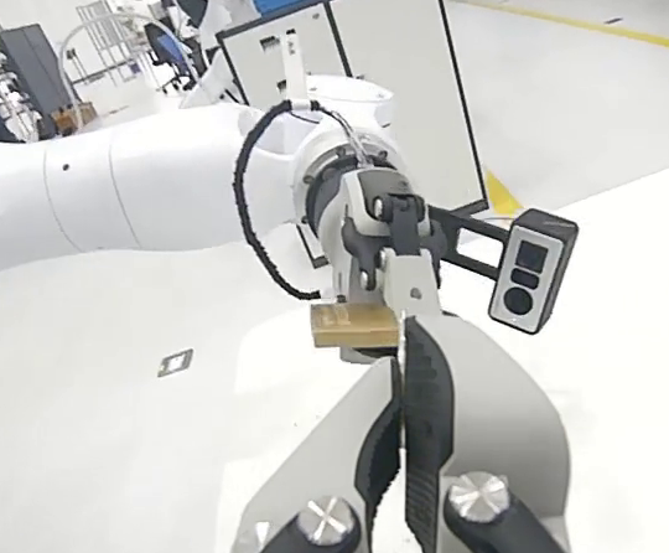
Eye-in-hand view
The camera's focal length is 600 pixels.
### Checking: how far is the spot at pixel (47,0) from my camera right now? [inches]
about 232.1 in

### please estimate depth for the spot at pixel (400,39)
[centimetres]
about 187.0 cm

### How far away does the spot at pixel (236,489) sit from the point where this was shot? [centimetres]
about 47.9 cm

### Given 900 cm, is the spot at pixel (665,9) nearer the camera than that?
yes

